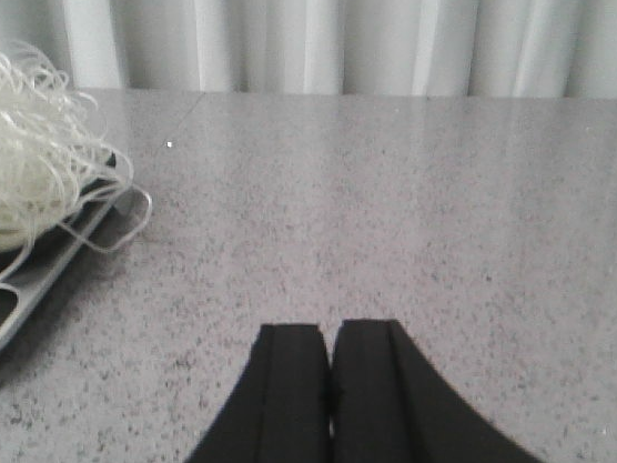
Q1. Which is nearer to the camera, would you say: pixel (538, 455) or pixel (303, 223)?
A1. I'd say pixel (538, 455).

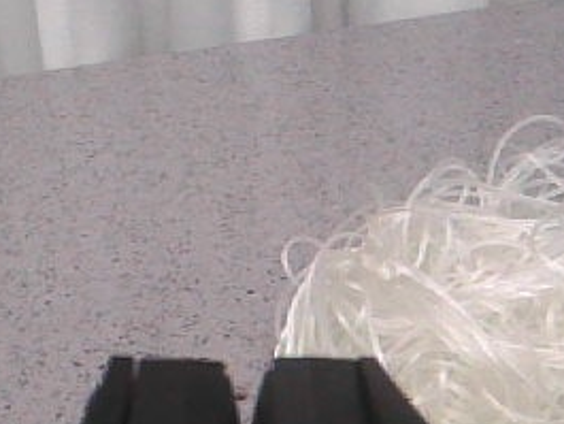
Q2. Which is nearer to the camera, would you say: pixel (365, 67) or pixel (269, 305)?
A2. I'd say pixel (269, 305).

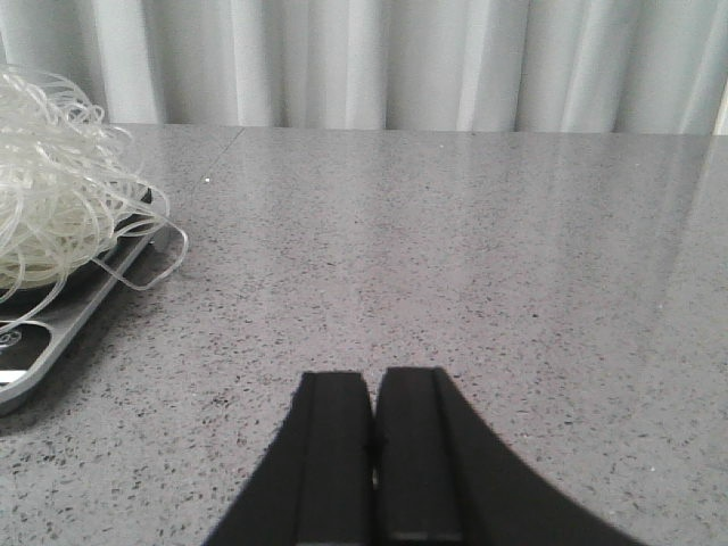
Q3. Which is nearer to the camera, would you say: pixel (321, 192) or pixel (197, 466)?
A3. I'd say pixel (197, 466).

